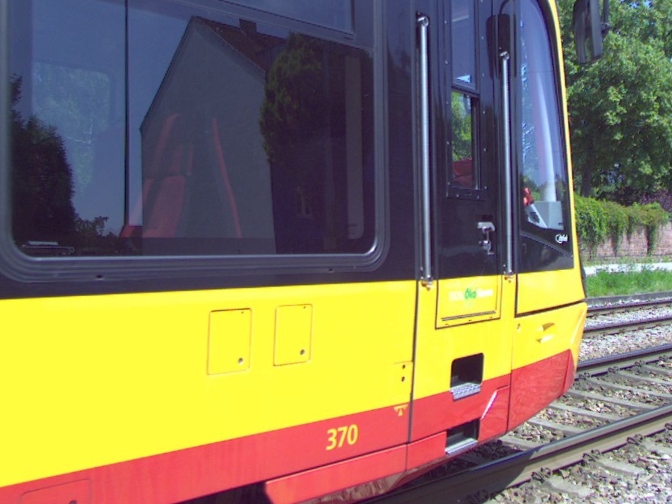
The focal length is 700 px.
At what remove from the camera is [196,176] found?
2.27 m

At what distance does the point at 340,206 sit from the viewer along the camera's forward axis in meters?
2.65

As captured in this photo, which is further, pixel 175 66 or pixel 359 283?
pixel 175 66

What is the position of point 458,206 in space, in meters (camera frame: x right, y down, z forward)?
(0.59, -0.21, 3.38)

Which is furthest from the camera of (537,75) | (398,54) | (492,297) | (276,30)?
(537,75)

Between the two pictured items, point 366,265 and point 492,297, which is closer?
point 366,265

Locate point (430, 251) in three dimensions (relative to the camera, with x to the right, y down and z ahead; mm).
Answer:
(406, -5, 3042)

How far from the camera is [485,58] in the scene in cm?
357

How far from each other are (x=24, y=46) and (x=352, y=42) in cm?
249

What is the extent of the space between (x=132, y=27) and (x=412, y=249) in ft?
4.67

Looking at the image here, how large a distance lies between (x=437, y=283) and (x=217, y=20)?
4.84ft

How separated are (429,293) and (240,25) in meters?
1.38

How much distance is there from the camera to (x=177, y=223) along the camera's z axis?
2.38 metres

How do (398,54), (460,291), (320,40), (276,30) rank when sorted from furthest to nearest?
(460,291), (398,54), (320,40), (276,30)

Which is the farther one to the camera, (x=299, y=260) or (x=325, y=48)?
(x=325, y=48)

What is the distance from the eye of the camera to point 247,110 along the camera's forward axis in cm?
346

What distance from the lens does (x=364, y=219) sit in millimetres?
2832

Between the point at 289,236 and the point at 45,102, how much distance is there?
97 centimetres

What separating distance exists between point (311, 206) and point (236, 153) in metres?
0.82

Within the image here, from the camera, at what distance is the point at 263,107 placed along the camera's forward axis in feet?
11.1

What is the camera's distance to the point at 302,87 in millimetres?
2846

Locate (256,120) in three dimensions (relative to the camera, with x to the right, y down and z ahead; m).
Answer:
(-0.40, -0.63, 3.44)

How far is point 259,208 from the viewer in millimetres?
3384
